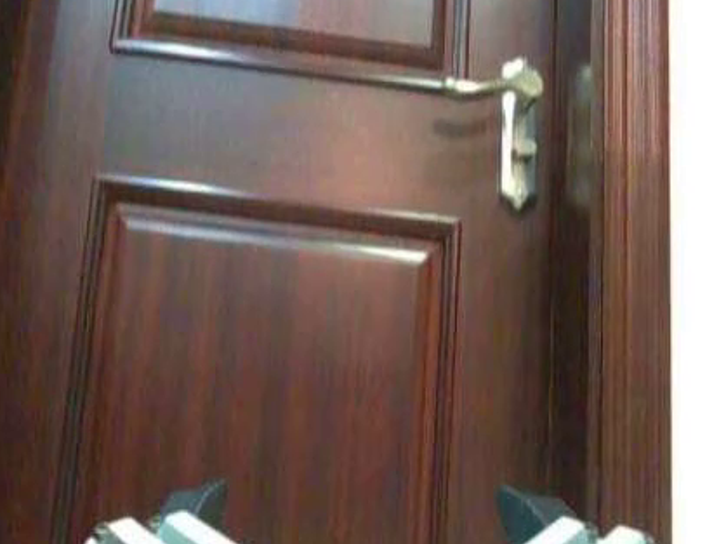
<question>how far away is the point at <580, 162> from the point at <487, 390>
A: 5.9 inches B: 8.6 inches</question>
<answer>B</answer>
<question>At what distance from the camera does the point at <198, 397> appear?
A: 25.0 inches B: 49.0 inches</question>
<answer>A</answer>
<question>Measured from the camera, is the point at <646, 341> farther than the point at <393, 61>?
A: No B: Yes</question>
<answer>A</answer>
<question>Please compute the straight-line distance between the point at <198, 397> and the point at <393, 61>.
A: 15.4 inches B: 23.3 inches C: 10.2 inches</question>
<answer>A</answer>
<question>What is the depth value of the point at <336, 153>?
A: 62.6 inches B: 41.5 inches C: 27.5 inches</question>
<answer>C</answer>
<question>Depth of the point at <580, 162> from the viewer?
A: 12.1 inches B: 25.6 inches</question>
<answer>B</answer>
